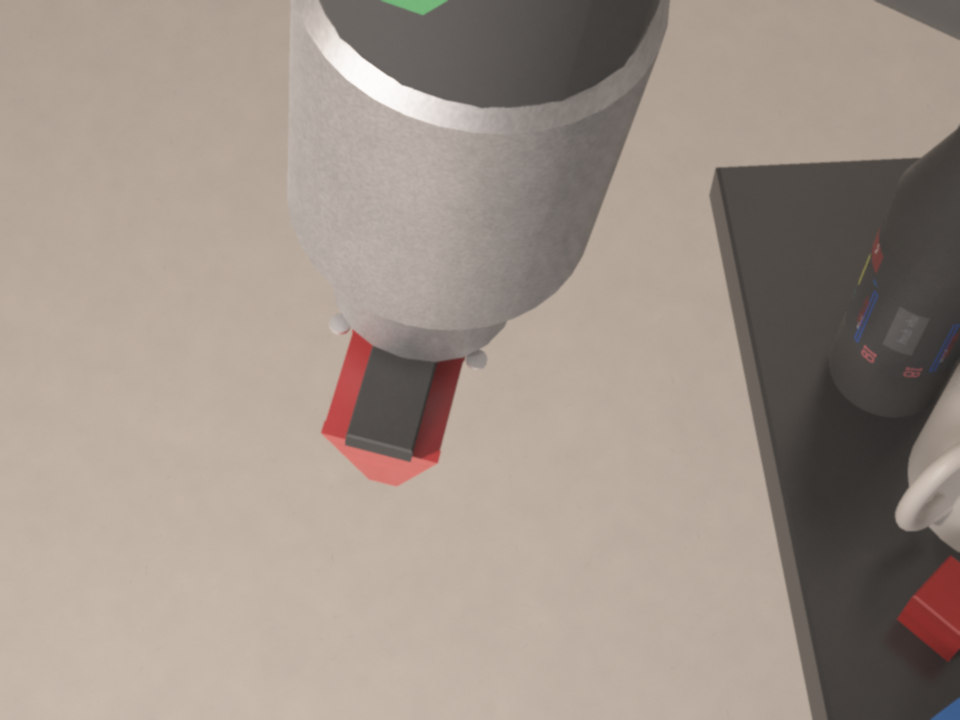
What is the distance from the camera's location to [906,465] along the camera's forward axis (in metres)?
0.719

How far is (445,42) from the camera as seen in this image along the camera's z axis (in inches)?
8.49

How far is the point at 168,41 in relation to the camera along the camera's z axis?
210.3 cm

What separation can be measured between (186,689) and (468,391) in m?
0.497

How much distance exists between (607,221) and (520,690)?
0.669 meters

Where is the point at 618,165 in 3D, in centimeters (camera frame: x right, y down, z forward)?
(19.3, -27.1, 198.5)

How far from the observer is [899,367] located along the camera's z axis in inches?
27.38

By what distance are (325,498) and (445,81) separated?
1.509 meters

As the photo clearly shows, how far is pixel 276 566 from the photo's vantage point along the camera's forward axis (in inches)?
65.36

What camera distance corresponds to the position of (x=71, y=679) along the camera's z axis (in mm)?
1586

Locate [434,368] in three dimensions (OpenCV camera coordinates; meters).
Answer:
(-0.010, 0.002, 0.324)

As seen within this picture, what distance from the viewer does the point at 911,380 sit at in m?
0.703

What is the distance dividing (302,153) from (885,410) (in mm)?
527

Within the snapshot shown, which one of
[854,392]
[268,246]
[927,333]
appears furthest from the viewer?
[268,246]

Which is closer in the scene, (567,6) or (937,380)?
(567,6)

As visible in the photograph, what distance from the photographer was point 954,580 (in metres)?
0.654

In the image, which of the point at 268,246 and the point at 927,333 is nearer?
the point at 927,333

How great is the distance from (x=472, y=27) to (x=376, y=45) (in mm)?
20

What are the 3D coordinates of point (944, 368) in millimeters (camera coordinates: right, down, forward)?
(228, 4, 700)

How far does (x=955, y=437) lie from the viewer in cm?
65.0

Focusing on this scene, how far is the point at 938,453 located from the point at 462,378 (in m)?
1.153

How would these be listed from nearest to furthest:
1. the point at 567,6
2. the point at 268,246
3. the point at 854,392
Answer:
the point at 567,6 → the point at 854,392 → the point at 268,246
